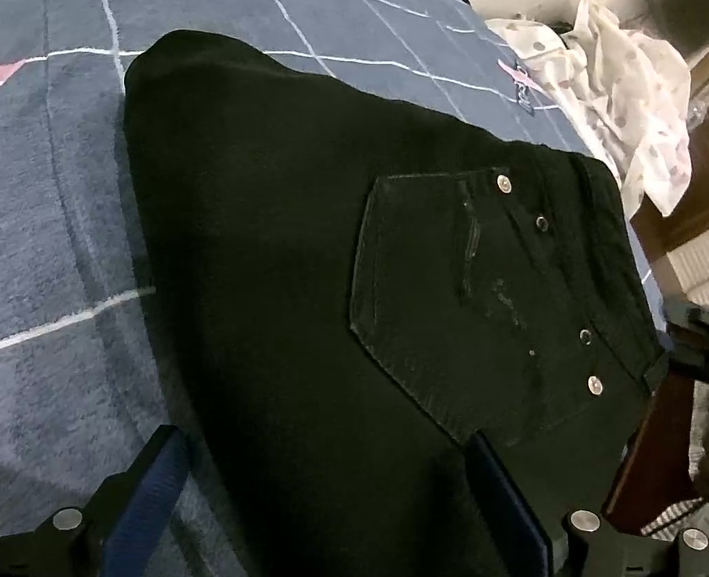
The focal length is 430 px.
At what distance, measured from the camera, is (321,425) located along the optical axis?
106mm

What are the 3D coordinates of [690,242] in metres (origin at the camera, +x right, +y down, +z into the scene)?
(3.118, -0.485, 3.036)

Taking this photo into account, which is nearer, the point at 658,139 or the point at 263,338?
the point at 263,338

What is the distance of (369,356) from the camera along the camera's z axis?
123 mm

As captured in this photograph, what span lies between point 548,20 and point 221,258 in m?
1.214

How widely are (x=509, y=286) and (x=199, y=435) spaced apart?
0.131 m

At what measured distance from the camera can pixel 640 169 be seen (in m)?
0.775

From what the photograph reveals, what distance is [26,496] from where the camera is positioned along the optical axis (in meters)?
0.078

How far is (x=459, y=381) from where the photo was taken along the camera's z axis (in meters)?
0.136

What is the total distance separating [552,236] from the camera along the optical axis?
0.203 m

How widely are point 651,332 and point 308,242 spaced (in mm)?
225

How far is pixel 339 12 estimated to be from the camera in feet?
0.972

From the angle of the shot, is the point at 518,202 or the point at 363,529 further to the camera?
the point at 518,202

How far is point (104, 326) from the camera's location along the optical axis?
111 millimetres

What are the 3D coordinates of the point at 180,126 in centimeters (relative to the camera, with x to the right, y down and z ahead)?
(-5.4, -5.2, 12.0)

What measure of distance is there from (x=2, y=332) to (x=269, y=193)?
0.092 metres

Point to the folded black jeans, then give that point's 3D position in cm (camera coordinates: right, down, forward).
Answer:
(360, 333), at (0.2, 1.3, 12.4)

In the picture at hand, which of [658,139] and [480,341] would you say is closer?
[480,341]
